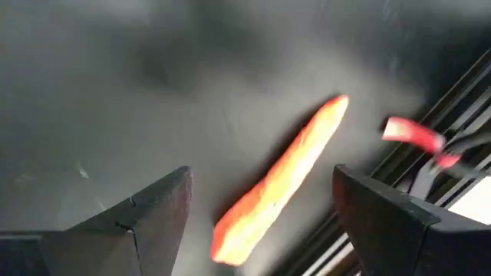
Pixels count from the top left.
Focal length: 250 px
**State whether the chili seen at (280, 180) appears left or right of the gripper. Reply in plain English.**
Right, that's it.

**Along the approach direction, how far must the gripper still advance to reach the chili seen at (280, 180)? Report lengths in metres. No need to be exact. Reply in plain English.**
Approximately 0.06 m.

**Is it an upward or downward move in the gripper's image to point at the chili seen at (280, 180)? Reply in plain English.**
Needs to go down.

